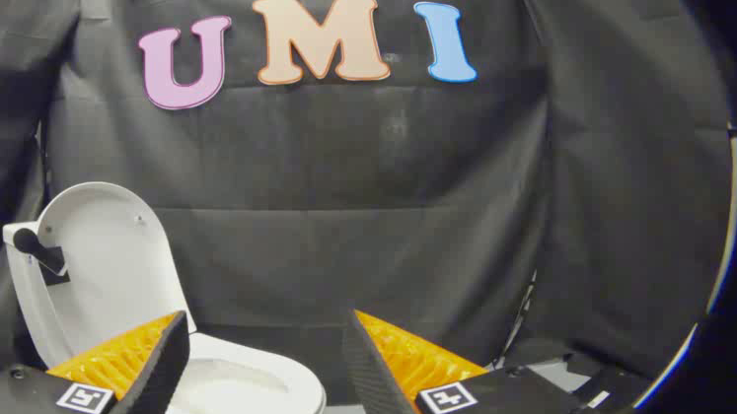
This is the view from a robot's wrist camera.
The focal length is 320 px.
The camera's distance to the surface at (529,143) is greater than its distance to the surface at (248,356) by 0.377 m.
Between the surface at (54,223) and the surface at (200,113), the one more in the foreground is the surface at (54,223).
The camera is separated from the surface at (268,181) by 0.813 m.
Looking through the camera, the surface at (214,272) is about 0.810 m away.
